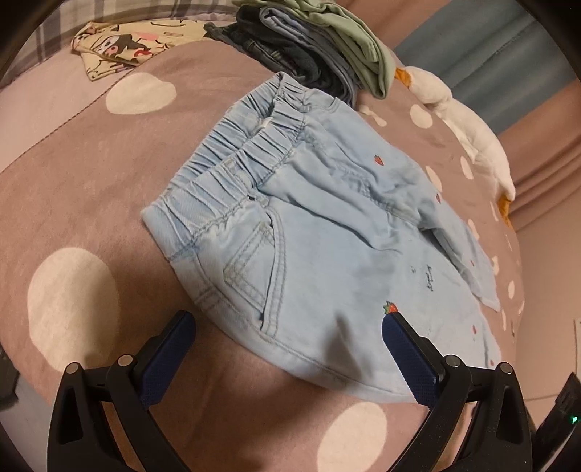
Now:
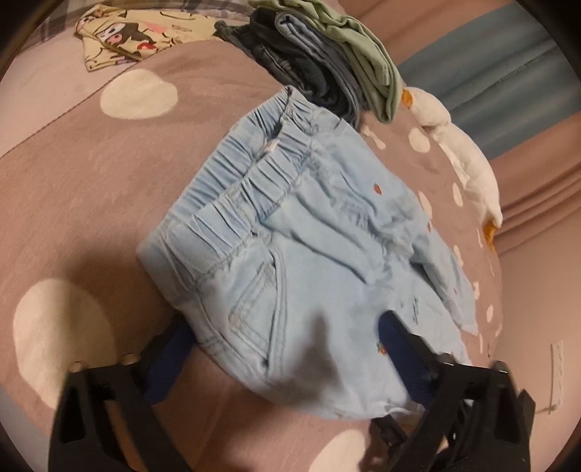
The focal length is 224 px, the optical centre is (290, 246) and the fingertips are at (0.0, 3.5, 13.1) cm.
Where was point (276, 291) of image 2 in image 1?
[273, 249]
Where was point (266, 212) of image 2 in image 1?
[263, 179]
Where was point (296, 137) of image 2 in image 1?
[288, 114]
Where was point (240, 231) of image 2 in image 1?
[236, 194]
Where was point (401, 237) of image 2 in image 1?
[405, 202]
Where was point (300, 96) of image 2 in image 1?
[291, 80]
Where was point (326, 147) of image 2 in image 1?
[321, 122]
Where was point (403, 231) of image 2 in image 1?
[407, 196]
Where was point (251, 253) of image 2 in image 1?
[248, 214]
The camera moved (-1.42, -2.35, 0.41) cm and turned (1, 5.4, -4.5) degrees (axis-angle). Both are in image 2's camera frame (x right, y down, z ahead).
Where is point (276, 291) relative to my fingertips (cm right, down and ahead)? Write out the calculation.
In image 1: (273, 249)
Lens distortion: small
Without the rotation = (273, 249) rotated by (-1, -5.4, 4.5) degrees = (251, 251)
Shift in y = 251 − 291 = -40 px
Pixels from centre = 251 − 246 = 5 px
Depth = (focal length × move down − pixels from centre × move ahead) / shift = (224 × (-2.35) − 5 × 0.41) / (-40) = (-526.4 − 2.05) / (-40) = -528.45 / (-40) = 13.2 cm
Right of the camera = (x − centre x) × depth / focal length = (276 − 290) × 13.2 / 224 = -0.8 cm
Down from the camera = (y − centre y) × depth / focal length = (291 − 246) × 13.2 / 224 = 2.7 cm
From the fingertips = (right, down, depth) − fingertips = (-0.8, 2.7, 13.2) − (0.0, 3.5, 13.1) = (-0.8, -0.8, 0.1) cm
Between the fingers? yes
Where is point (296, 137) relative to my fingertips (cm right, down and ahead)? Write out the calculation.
In image 1: (288, 114)
Lens distortion: large, but it mostly cancels out here
Without the rotation = (288, 114) rotated by (-1, -5.4, 4.5) degrees = (277, 118)
Shift in x = 277 − 296 = -19 px
Pixels from centre = 277 − 290 = -13 px
Depth = (focal length × move right − pixels from centre × move ahead) / shift = (224 × (-1.42) − (-13) × 0.41) / (-19) = (-318.08 − (-5.33)) / (-19) = -312.75 / (-19) = 16.5 cm
Right of the camera ≈ 0.5 cm
Down from the camera ≈ -8.9 cm
From the fingertips = (right, down, depth) − fingertips = (0.5, -8.9, 16.5) − (0.0, 3.5, 13.1) = (0.5, -12.4, 3.4) cm
Between the fingers? no
